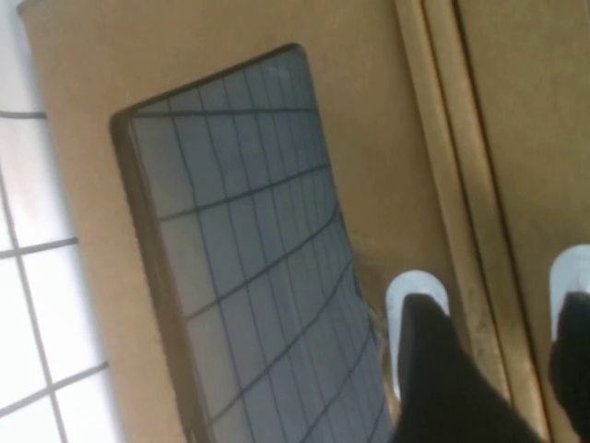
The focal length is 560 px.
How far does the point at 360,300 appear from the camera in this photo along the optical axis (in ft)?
0.523

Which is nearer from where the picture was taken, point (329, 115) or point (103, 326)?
point (329, 115)

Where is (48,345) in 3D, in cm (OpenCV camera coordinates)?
(-8.8, 4.3, 20.6)

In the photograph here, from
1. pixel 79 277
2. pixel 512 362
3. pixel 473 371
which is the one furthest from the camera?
pixel 79 277

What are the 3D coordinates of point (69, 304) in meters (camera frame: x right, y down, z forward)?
(-0.084, 0.030, 0.217)

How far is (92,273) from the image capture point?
20.7 centimetres

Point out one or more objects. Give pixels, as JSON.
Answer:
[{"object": "window", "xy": [240, 240]}]

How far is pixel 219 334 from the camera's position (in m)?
0.200

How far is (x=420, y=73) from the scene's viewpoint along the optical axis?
5.50 inches

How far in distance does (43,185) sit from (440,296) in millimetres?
158

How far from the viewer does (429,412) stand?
0.071m

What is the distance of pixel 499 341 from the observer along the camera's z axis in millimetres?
142

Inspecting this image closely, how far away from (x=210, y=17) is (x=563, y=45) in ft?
0.321

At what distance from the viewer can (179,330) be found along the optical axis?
0.201 metres

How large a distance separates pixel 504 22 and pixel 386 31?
28 mm

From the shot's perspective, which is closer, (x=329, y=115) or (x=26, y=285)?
(x=329, y=115)

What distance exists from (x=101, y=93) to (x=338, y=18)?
0.292 ft

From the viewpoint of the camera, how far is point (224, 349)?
7.88 inches
